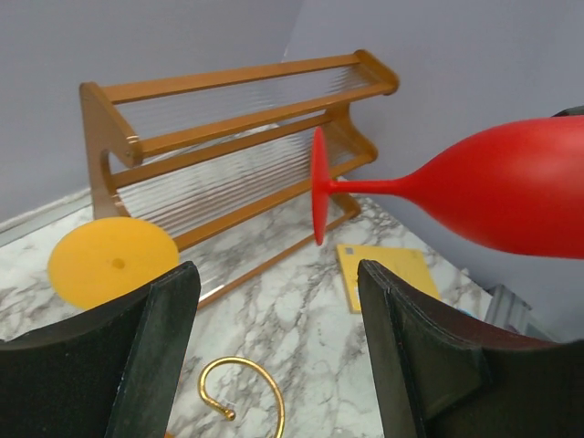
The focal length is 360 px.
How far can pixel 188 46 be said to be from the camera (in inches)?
24.17

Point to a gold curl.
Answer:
[268, 377]

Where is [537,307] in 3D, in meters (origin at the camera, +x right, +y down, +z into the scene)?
(0.564, 0.194, 0.823)

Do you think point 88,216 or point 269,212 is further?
point 269,212

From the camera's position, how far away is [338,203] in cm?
83.2

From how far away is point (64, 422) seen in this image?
2.53 inches

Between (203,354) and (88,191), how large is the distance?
14.13 inches

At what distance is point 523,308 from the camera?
831mm

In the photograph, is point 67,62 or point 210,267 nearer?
point 67,62

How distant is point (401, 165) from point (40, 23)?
711 millimetres

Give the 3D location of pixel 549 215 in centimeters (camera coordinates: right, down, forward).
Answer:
(13.0, -0.4, 18.1)

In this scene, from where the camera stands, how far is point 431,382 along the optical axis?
0.237ft

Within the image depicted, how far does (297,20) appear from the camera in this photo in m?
0.821

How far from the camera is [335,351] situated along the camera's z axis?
607mm

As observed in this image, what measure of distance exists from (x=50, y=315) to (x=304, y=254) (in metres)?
0.426

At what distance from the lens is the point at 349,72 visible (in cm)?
66.7

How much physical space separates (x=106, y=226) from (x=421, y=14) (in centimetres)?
69.7

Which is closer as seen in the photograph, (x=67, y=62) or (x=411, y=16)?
(x=67, y=62)
